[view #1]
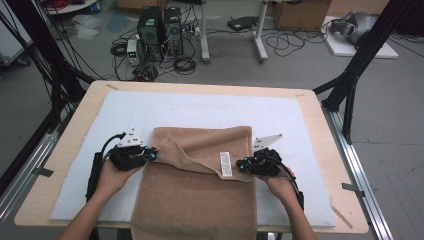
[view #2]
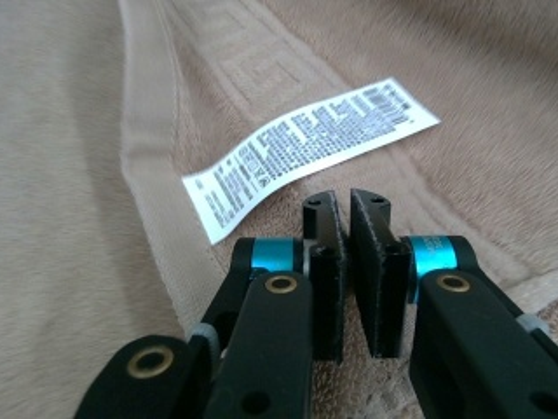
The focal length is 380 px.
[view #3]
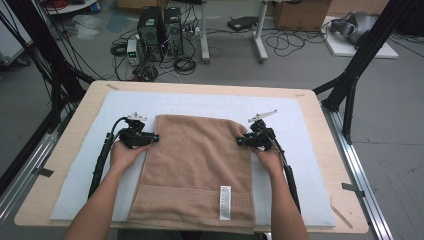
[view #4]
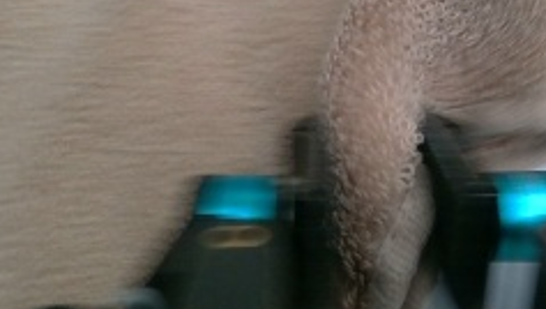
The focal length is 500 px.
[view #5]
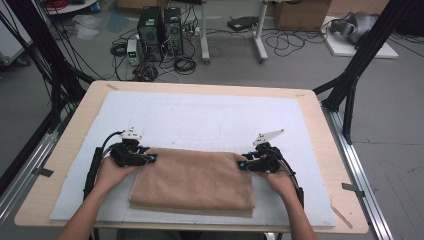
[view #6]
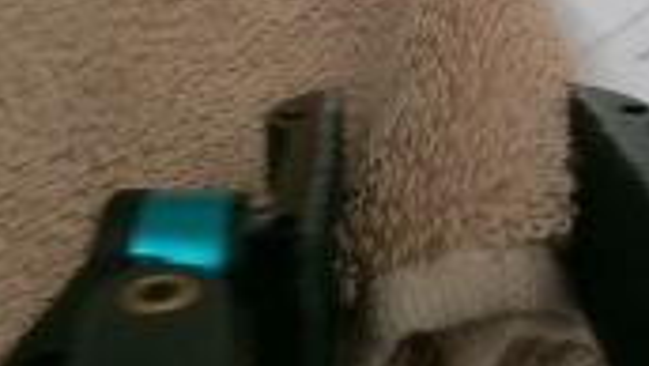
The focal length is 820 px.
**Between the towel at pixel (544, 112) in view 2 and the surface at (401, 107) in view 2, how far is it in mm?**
62 mm

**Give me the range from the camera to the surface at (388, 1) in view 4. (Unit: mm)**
103 mm

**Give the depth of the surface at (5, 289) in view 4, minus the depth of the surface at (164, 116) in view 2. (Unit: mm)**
-83 mm

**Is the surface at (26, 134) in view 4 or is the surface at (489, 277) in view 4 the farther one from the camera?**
The surface at (26, 134) in view 4

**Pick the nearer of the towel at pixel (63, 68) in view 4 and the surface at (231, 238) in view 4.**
The surface at (231, 238) in view 4

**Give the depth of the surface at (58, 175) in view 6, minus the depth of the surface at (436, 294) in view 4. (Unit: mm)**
35 mm

